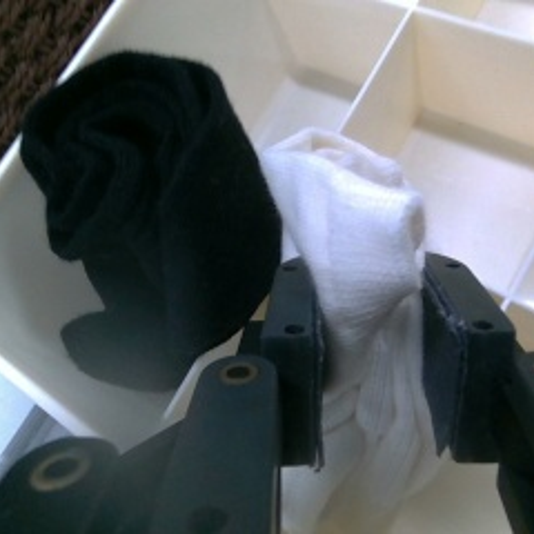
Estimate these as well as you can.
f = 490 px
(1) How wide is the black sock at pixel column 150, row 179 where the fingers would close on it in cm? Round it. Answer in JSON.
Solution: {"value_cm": 5}
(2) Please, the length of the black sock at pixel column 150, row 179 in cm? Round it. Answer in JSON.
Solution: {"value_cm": 8}
